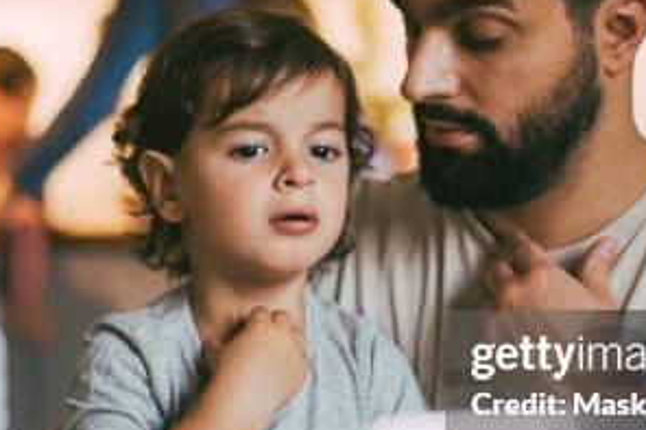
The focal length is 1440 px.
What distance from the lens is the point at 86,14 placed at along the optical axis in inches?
135

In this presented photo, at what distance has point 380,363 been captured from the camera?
101 centimetres

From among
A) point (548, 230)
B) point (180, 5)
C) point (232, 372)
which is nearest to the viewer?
point (232, 372)

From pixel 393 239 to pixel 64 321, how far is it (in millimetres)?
1525

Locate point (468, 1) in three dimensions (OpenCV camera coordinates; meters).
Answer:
(0.10, -0.15, 1.00)

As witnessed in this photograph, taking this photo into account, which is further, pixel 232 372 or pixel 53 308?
pixel 53 308

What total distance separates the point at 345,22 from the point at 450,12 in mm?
2000

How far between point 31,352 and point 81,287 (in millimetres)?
160

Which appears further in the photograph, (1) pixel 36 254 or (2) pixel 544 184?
(1) pixel 36 254

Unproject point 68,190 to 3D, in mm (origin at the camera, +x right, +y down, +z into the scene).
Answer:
(-588, -55, 3330)

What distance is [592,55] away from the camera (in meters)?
1.04

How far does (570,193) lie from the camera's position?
1.06 meters

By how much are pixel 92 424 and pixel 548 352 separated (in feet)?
1.02

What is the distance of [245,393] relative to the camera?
2.86ft

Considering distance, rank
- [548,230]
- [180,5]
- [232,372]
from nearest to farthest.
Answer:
[232,372], [548,230], [180,5]

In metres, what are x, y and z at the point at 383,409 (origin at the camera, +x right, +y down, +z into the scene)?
(0.04, 0.13, 0.99)

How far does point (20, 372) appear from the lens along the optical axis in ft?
8.44

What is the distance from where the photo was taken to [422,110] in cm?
106

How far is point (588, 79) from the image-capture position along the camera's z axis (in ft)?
3.45

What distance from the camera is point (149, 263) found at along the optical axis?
1129 mm

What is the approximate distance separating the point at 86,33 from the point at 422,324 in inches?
98.6

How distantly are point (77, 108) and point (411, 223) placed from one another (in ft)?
3.87
